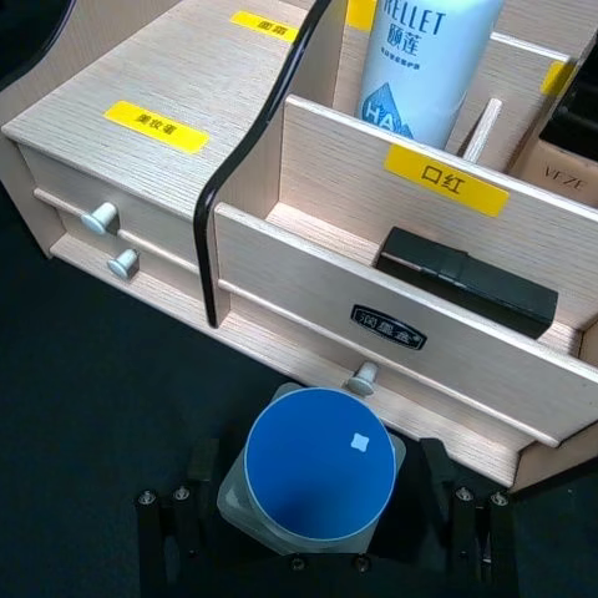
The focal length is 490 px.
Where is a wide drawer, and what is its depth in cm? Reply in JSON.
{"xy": [431, 395], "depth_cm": 22.1}
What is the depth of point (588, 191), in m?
0.201
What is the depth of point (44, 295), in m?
0.262
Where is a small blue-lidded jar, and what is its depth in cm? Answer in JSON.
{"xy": [317, 464], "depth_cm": 17.2}
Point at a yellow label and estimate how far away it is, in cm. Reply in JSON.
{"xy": [447, 178], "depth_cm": 19.4}
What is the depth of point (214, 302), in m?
0.233
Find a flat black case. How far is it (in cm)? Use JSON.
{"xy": [469, 280], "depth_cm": 20.9}
